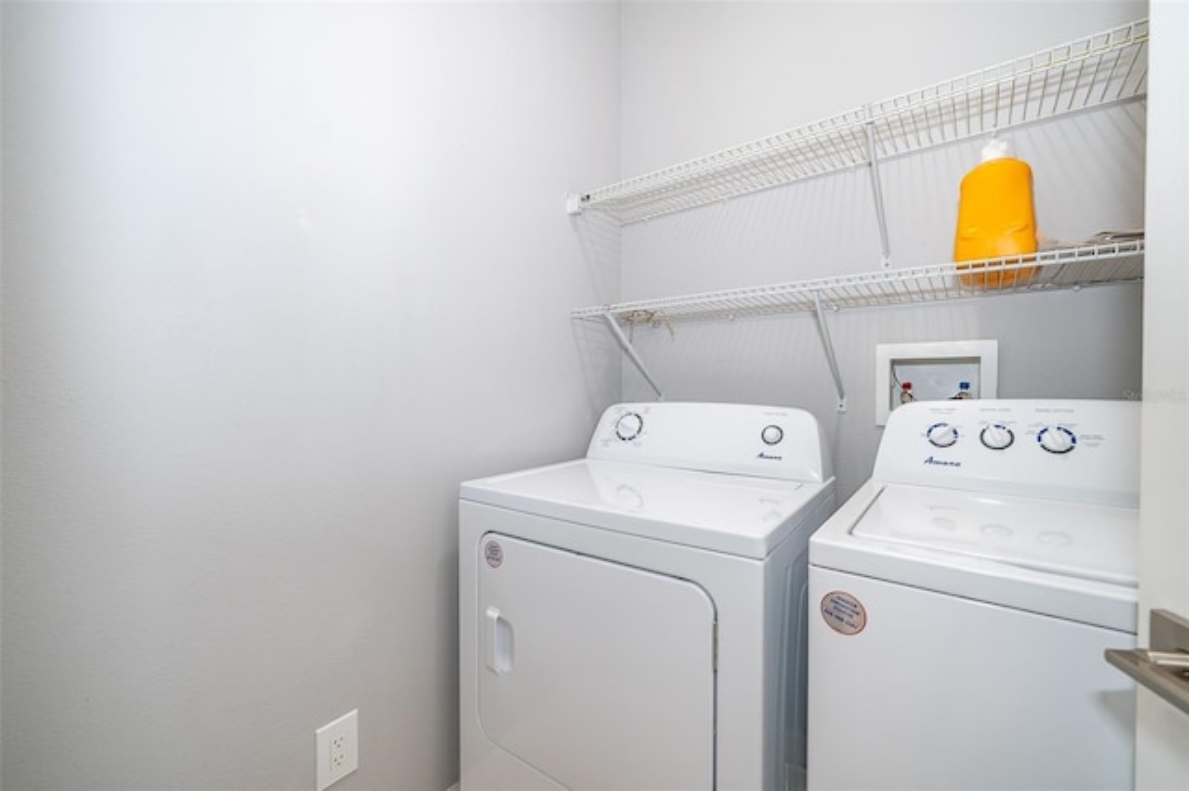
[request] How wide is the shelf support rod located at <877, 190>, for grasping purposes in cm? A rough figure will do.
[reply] 2 centimetres
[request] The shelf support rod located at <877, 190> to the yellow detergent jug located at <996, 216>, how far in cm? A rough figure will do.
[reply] 23 centimetres
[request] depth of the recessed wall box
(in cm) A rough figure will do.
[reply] 129 centimetres
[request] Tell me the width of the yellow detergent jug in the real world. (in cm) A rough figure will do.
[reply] 14 centimetres
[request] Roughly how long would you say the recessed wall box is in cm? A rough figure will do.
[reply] 26 centimetres
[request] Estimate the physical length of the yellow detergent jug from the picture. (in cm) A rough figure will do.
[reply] 27 centimetres
